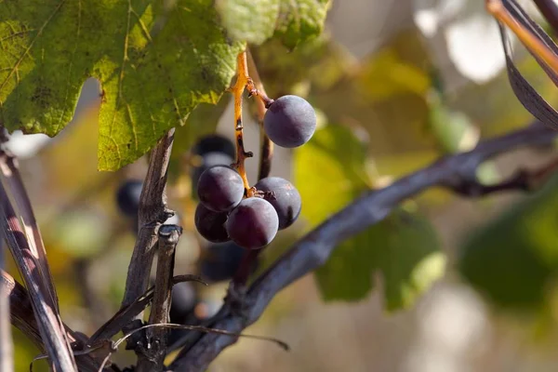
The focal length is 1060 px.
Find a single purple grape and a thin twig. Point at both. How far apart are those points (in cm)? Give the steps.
Single purple grape: pixel (253, 223), depth ≈ 28.9 cm
Thin twig: pixel (150, 221), depth ≈ 29.2 cm
Offset in the image plane ≈ 2.8 cm
Depth offset = 29.2 - 28.9 = 0.3 cm
Total distance = sqrt(offset in the image plane^2 + depth offset^2) = sqrt(2.8^2 + 0.3^2) = 2.8 cm
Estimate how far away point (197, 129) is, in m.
0.37
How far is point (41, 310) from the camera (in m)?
0.28
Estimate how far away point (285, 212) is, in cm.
30.6
